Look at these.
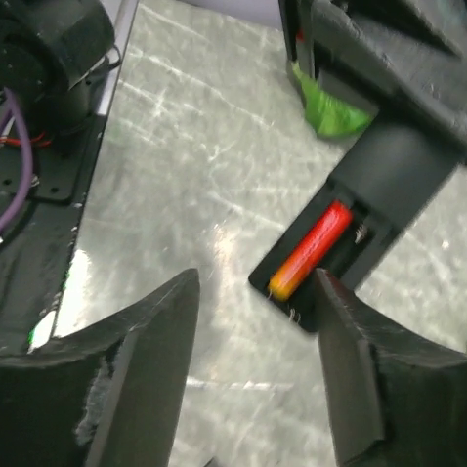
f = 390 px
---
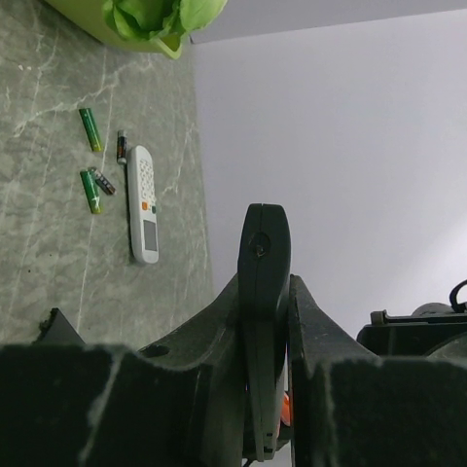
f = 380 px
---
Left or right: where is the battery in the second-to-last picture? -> right
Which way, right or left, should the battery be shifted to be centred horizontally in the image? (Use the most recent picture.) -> right
